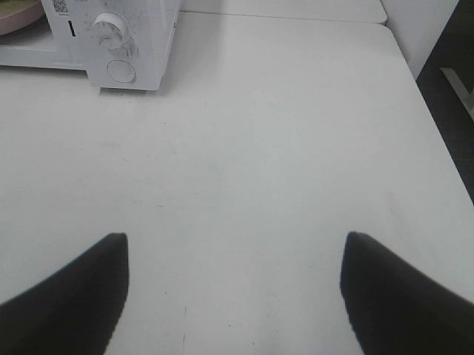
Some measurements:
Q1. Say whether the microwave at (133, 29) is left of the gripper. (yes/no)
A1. Yes.

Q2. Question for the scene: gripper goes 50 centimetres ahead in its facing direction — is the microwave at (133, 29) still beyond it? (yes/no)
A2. No.

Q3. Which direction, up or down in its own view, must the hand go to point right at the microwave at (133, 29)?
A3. Up.

